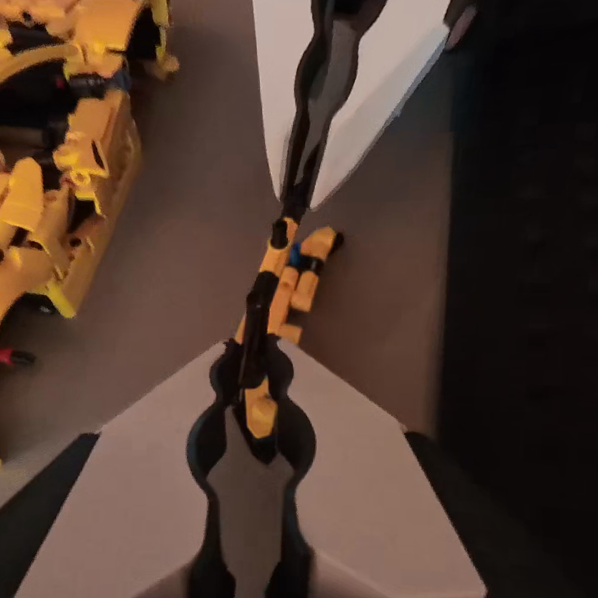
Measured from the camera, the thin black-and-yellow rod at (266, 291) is 156 mm away.
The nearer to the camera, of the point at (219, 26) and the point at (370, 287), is the point at (370, 287).
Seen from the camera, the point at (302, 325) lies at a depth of 201 mm.
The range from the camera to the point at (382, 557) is 66 mm.
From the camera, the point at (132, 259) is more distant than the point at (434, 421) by 39 mm.
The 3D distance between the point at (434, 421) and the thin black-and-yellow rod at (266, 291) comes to 81 mm.
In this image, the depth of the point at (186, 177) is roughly 248 mm.
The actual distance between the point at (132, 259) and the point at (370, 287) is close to 106 mm.
